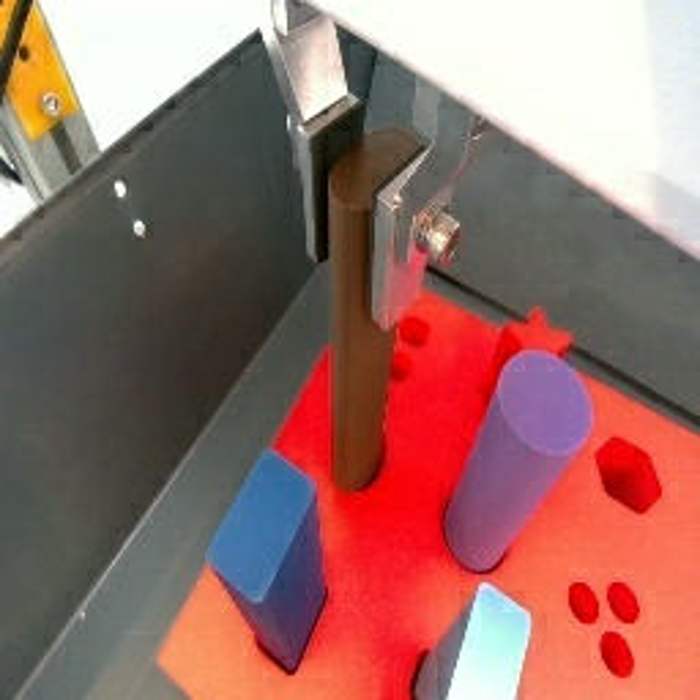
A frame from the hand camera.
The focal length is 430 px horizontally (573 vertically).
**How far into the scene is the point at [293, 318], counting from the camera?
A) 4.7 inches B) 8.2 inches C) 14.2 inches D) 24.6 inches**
C) 14.2 inches

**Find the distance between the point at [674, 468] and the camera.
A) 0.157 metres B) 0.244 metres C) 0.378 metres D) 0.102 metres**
B) 0.244 metres

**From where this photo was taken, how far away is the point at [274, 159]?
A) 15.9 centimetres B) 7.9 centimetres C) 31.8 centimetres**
C) 31.8 centimetres

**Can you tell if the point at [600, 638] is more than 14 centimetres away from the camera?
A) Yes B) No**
A) Yes

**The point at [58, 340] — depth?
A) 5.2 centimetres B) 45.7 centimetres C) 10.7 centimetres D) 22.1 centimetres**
D) 22.1 centimetres

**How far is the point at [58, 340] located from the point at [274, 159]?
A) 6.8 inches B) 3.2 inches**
A) 6.8 inches

